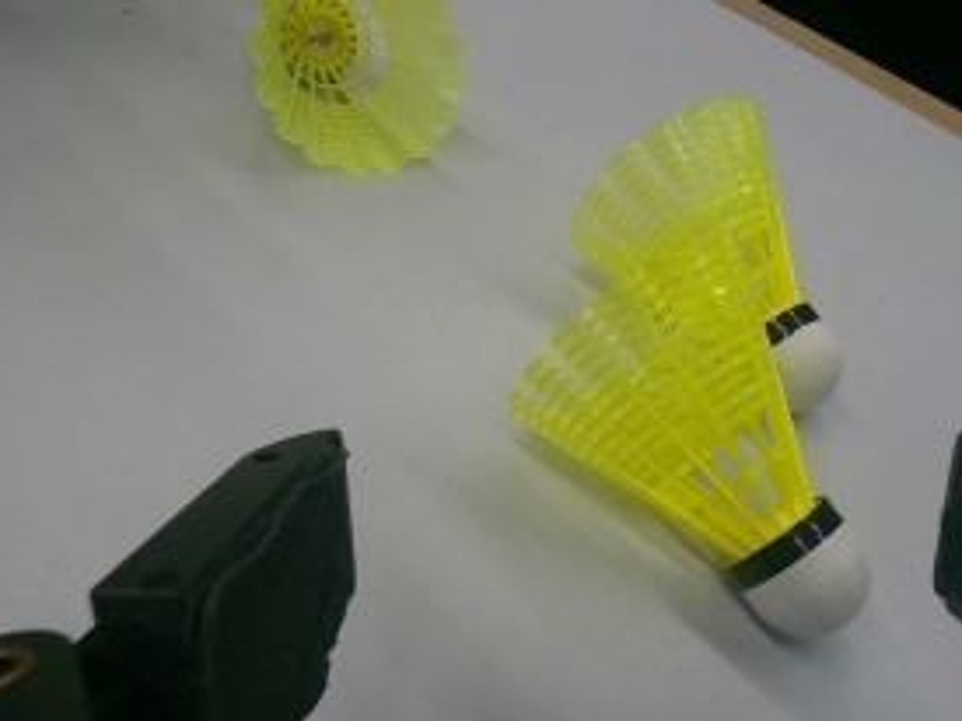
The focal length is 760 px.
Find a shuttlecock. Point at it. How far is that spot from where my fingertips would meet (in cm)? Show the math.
Where the fingertips would meet: at (643, 464), depth ≈ 11.2 cm
Shuttlecock: at (358, 78), depth ≈ 25.4 cm
Forward = object depth − fingertip depth = 25.4 − 11.2 = 14.2 cm
Right of the fingertips ≈ -8.4 cm
Down from the fingertips ≈ -12.1 cm
Straight-line distance = √(forward² + right² + down²) = √(14.2² + (-8.4)² + (-12.1)²) = 20.5 cm
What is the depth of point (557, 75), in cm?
32.6
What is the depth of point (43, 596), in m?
0.139
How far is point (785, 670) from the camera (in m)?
0.162
